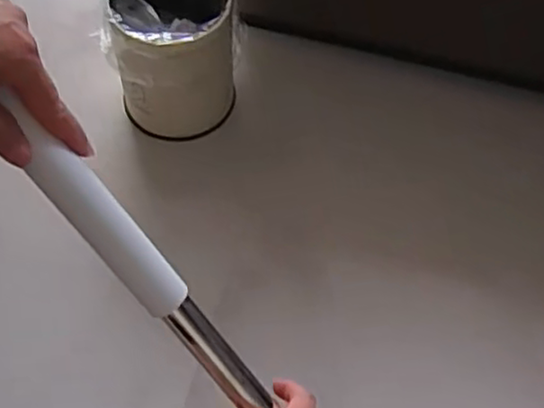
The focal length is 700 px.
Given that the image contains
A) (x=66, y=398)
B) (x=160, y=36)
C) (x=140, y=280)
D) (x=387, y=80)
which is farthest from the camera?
(x=387, y=80)

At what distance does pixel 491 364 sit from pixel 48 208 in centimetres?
102.6

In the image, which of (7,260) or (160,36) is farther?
(7,260)

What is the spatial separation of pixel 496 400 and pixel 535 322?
0.186 metres

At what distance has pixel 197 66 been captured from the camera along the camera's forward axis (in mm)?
1299

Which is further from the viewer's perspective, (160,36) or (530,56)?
(530,56)

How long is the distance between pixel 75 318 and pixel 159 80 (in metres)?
0.551

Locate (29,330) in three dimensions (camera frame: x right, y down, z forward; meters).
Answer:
(-0.510, 0.265, 1.454)

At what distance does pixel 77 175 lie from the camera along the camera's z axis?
0.422 meters

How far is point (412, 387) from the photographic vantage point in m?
1.585

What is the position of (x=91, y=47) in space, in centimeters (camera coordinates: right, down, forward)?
(-40.3, -35.0, 152.4)

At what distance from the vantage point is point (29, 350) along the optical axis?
1.442 meters

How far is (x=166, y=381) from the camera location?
4.711 feet

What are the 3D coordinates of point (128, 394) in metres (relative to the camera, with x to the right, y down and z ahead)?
(-0.293, 0.387, 1.423)

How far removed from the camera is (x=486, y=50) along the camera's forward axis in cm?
150.8

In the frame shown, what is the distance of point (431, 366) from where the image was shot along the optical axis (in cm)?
158.3

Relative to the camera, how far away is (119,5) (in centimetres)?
130.4

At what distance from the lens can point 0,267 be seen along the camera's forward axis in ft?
4.873

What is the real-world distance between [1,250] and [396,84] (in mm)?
951

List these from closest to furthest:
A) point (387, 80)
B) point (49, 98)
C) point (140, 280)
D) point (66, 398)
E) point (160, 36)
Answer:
point (49, 98), point (140, 280), point (160, 36), point (66, 398), point (387, 80)

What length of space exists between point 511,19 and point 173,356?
3.201ft

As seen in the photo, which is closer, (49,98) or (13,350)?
(49,98)

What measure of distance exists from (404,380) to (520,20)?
0.806m
